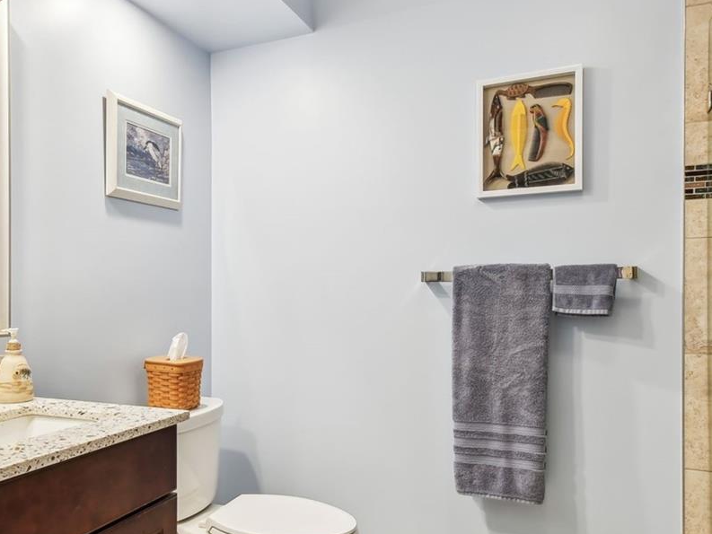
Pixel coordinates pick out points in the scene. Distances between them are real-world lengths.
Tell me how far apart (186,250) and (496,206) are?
43.1 inches

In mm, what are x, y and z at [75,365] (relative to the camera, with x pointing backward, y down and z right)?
(-1773, 290, -825)

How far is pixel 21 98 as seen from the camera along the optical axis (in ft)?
5.36

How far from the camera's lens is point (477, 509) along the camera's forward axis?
214 cm

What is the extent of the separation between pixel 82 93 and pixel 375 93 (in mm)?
1002

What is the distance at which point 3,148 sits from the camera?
154cm

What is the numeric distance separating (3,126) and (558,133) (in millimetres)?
1605

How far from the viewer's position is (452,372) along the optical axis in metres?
2.12

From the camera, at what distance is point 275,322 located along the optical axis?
2413 millimetres

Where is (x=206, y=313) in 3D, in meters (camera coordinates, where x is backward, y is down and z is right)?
(-2.47, 0.19, -0.60)

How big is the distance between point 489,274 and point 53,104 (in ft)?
4.58

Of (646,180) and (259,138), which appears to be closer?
(646,180)

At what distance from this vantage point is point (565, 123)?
2.11 meters

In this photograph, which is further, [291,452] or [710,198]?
[291,452]

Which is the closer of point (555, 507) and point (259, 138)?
point (555, 507)

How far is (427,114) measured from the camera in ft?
7.43

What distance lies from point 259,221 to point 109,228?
25.9 inches

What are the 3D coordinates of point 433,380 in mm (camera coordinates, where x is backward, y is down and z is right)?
(-2209, 387, 243)

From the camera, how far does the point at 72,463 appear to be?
1038 millimetres

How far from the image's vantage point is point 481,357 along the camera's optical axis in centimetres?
208

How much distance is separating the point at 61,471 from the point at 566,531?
1605 mm
